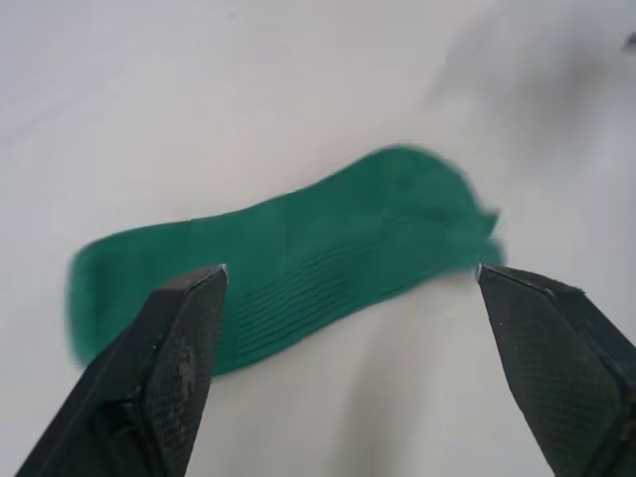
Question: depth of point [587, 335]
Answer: That's 64mm.

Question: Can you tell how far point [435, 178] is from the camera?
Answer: Roughly 220mm from the viewpoint.

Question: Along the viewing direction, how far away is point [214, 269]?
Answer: Roughly 94mm.

